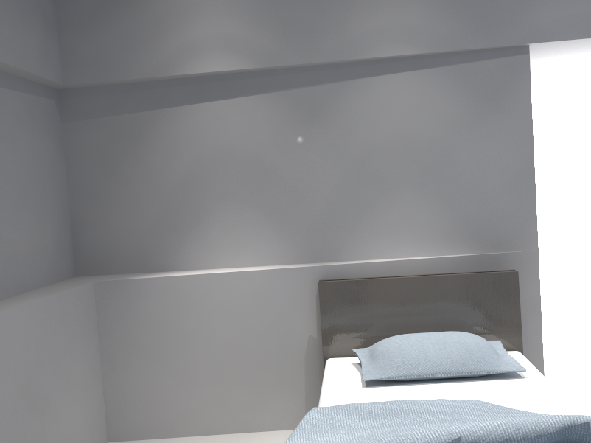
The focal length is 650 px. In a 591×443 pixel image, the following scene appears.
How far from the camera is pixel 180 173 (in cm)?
374

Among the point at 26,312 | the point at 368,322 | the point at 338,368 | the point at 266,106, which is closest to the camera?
the point at 26,312

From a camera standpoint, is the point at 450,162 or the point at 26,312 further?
the point at 450,162

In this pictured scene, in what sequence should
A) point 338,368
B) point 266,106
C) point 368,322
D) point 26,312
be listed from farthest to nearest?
1. point 266,106
2. point 368,322
3. point 338,368
4. point 26,312

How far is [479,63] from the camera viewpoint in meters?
3.56

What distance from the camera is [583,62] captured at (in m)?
4.23

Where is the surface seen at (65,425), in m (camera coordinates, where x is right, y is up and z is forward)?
(-1.12, -1.00, 3.14)

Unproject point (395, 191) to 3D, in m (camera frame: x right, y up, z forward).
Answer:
(0.55, 0.17, 3.64)

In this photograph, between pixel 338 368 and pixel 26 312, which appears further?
pixel 338 368

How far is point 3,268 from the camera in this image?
305cm

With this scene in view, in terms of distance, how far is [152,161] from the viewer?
148 inches

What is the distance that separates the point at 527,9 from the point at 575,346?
2673mm

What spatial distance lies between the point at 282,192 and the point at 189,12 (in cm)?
111

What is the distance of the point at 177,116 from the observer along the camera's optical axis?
3728mm

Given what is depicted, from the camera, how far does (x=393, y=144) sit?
3.63 meters

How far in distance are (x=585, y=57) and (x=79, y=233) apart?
10.6ft

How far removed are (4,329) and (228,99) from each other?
5.67ft

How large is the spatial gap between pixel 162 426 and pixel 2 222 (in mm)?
1401

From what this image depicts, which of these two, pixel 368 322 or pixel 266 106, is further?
pixel 266 106

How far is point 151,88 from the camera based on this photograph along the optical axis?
373 cm

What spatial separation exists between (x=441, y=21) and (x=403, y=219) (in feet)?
3.53

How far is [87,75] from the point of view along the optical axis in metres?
3.65

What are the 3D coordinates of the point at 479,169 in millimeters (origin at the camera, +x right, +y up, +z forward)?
(1000, 280, 3591)
